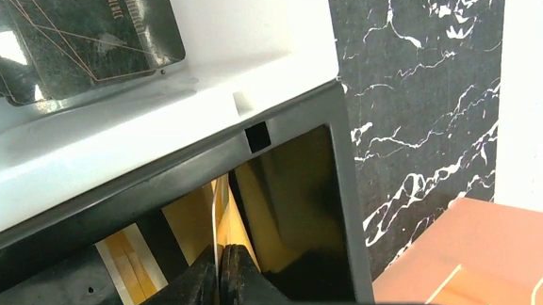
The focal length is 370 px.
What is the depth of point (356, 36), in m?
0.215
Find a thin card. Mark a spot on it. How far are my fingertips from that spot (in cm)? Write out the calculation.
Where the fingertips would meet: pixel (221, 249), depth ≈ 14.9 cm
Thin card: pixel (74, 21), depth ≈ 12.3 cm
Ahead = object depth − fingertip depth = 12.3 − 14.9 = -2.6 cm
Right of the fingertips ≈ -4.8 cm
Down from the fingertips ≈ -7.9 cm
Total distance = √(ahead² + right² + down²) = √((-2.6)² + (-4.8)² + (-7.9)²) = 9.6 cm
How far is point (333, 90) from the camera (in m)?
0.106
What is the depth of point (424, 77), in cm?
26.0
